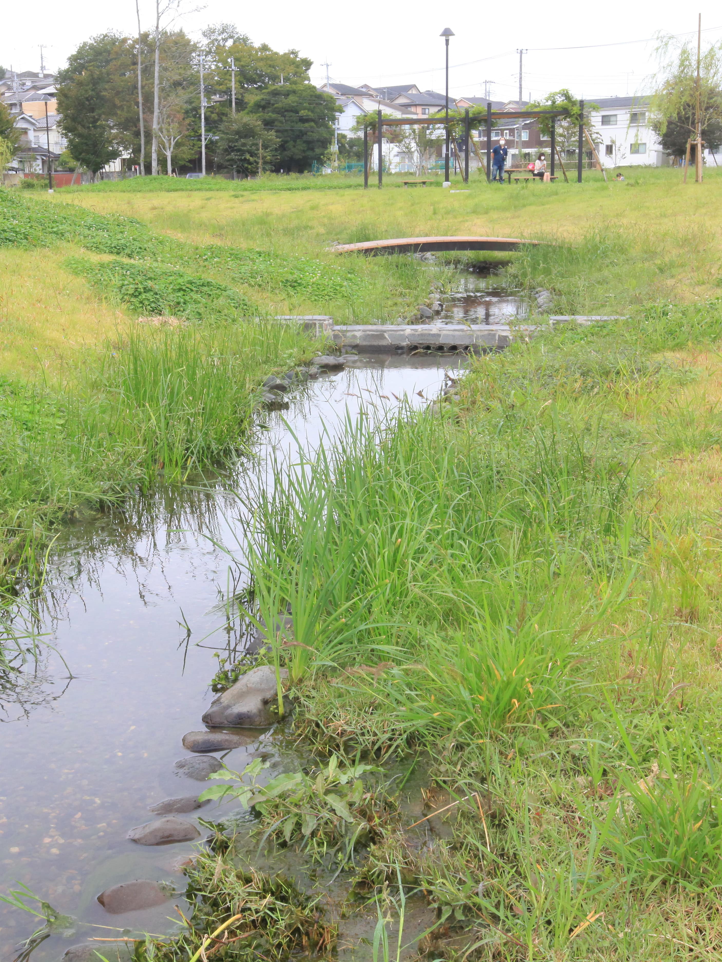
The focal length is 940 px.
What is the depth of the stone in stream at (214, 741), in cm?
382.8
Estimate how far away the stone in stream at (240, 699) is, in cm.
397.9
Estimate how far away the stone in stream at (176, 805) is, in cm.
344.1
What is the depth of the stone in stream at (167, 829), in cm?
325.4
